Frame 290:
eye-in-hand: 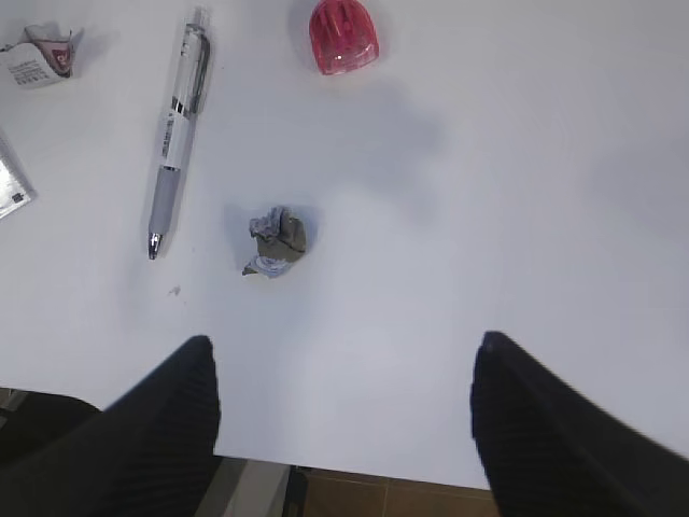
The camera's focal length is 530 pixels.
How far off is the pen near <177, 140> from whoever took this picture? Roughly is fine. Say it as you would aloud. thirty-one centimetres
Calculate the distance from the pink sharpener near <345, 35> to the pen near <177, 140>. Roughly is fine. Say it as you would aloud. eleven centimetres
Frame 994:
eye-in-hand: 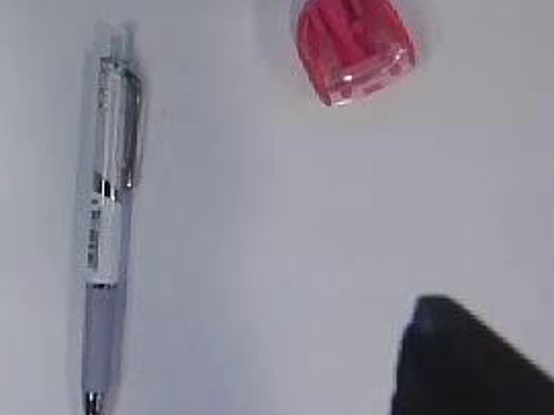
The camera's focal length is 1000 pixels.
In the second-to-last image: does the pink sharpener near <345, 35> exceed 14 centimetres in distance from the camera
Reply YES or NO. YES
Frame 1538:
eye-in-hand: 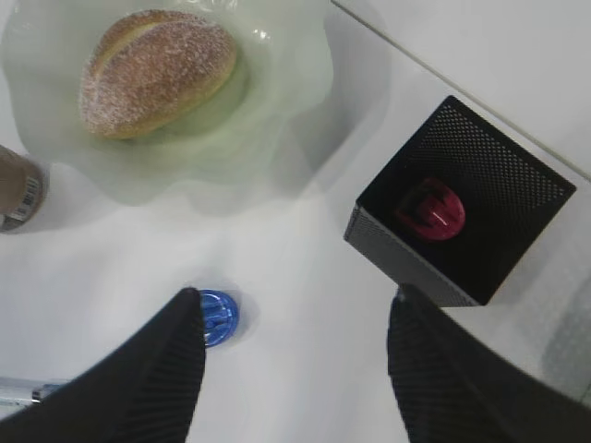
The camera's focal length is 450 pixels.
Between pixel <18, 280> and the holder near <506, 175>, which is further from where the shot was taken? pixel <18, 280>
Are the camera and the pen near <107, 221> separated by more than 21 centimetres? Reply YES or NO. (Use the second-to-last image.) YES
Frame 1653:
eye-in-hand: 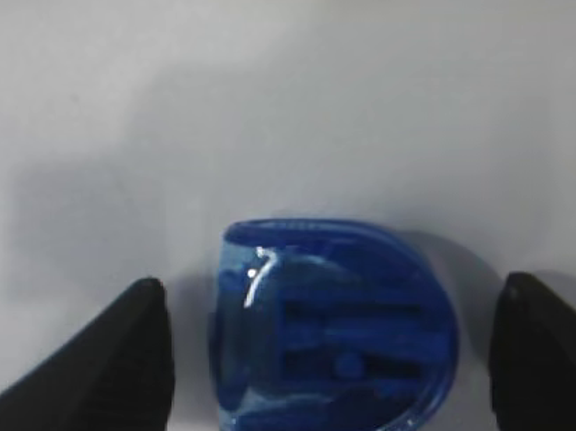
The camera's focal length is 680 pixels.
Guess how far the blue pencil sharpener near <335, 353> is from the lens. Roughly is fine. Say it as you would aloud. eleven centimetres
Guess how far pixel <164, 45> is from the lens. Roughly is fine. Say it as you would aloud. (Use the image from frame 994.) thirty-seven centimetres
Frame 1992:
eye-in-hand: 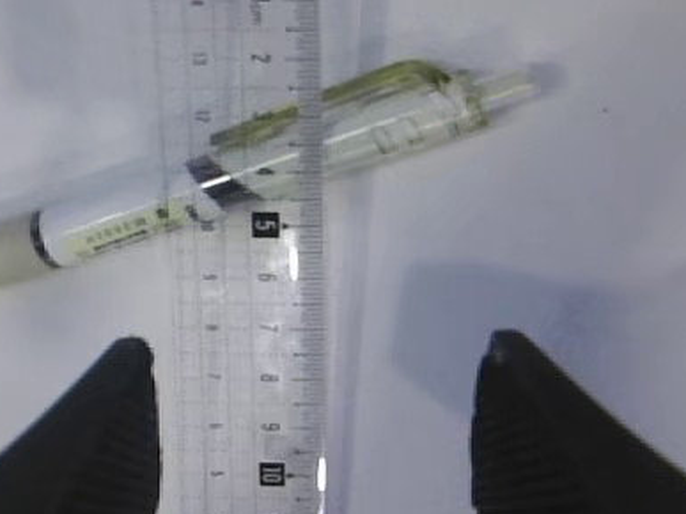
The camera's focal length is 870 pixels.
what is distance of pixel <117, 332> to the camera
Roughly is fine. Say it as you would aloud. eighteen centimetres
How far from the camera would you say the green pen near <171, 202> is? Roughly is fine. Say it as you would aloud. sixteen centimetres
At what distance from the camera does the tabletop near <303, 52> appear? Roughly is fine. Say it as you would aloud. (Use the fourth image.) thirteen centimetres
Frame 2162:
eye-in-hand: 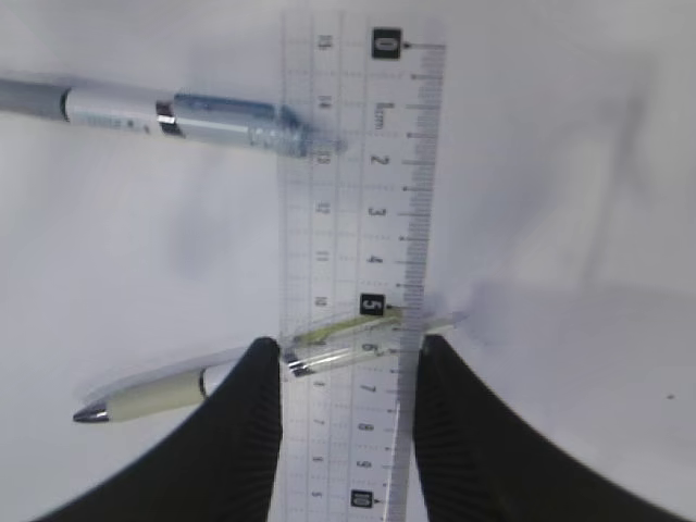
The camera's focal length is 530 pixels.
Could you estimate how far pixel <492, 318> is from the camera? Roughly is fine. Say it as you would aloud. twenty centimetres
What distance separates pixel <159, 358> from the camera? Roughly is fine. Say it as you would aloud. twenty-one centimetres
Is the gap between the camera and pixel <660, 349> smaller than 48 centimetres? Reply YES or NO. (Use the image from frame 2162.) YES
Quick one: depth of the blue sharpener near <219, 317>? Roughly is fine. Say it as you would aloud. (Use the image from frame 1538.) twenty-nine centimetres
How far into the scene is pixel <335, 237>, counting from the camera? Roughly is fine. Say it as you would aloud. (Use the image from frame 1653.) eleven centimetres
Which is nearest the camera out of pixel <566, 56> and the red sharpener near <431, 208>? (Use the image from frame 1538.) the red sharpener near <431, 208>
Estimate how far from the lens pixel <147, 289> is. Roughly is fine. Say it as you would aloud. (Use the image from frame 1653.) twelve centimetres
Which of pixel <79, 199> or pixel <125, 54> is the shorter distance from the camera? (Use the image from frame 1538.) pixel <125, 54>
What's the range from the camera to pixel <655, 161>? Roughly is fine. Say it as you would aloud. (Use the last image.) eighteen centimetres
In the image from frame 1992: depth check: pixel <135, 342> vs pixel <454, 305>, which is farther pixel <454, 305>
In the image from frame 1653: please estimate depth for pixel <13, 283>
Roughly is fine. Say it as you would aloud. thirteen centimetres
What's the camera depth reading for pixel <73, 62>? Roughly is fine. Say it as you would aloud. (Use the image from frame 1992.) sixteen centimetres
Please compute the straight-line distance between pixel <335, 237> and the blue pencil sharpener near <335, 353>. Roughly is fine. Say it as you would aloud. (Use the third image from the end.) two centimetres
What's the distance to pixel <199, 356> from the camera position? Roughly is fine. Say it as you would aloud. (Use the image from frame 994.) thirty-eight centimetres
